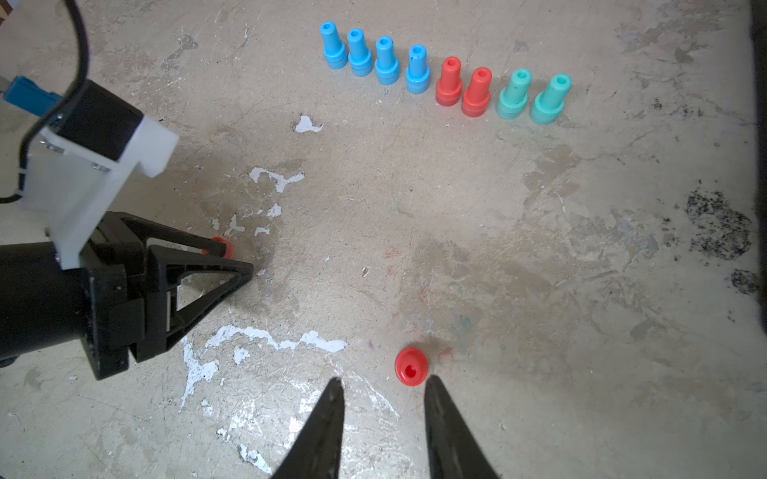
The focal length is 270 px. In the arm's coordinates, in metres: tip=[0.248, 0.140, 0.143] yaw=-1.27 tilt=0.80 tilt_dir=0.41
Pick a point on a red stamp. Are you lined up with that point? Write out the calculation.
Red stamp: at (410, 367)
Going straight down, the gripper lands at: (399, 365)
Error right in the picture ≈ 0.008 m
Error up in the picture ≈ -0.001 m
Picture right, in the arm's axes = (cos(yaw), sin(yaw)) = (cos(-1.27), sin(-1.27)) = (0.296, -0.955)
Picture up, in the arm's axes = (-sin(yaw), cos(yaw)) = (0.955, 0.296)
Move = error right × picture right + error up × picture up = 0.008 × (0.296, -0.955) + (-0.001) × (0.955, 0.296) = (0.001, -0.008) m
Target = tip + move = (0.248, 0.140) + (0.001, -0.008) = (0.249, 0.132) m
Distance to move = √(0.001² + (-0.008)²) = 0.008 m
Lined up (within 0.02 m)? 0.008 < 0.02, so yes
